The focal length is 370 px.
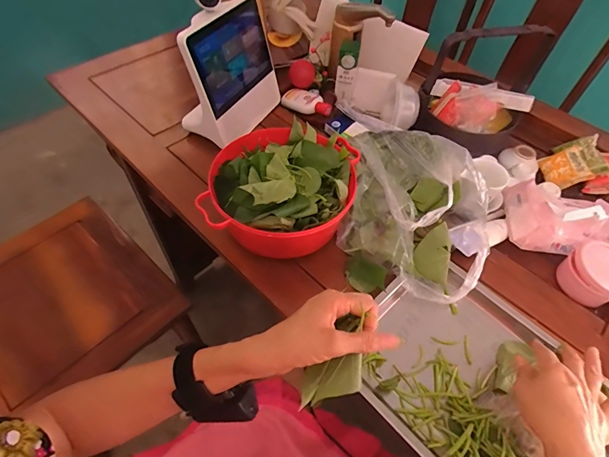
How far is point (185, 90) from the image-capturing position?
1087mm

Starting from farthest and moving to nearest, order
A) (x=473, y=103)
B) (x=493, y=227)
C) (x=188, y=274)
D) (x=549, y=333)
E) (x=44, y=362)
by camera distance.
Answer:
(x=188, y=274)
(x=44, y=362)
(x=473, y=103)
(x=493, y=227)
(x=549, y=333)

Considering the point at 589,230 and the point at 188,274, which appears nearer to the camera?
the point at 589,230

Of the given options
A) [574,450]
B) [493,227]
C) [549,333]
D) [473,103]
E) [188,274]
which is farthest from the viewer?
[188,274]

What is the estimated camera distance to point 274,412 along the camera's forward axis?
1.952 ft

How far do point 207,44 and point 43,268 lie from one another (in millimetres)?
626

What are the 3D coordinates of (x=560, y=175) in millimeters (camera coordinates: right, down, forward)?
(496, -103, 707)

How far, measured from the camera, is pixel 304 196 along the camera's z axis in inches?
20.43

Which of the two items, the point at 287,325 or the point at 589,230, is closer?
the point at 287,325

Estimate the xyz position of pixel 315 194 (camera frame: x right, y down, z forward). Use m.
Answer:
(0.016, -0.048, 0.519)

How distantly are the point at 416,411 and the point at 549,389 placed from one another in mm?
146

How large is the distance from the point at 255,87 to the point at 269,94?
46mm

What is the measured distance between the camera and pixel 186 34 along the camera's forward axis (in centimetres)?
56.1

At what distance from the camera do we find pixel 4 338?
79.5 cm

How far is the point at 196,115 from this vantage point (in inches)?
26.88

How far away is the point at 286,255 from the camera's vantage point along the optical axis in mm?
544

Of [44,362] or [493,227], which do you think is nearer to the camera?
[493,227]

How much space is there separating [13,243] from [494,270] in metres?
1.007

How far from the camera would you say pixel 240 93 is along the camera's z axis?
0.689 m

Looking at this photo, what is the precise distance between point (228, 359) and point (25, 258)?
0.738m

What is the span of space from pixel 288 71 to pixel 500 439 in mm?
805

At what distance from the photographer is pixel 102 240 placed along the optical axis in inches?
34.39

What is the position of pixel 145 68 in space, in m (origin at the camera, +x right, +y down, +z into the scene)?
(-0.395, -0.396, 0.905)
